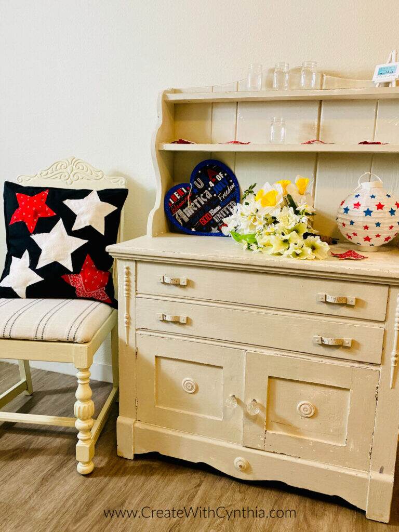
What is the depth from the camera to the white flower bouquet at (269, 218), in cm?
145.2
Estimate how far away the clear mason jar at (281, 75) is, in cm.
161.0
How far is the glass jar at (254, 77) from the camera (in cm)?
163.1
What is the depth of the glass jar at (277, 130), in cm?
162.5
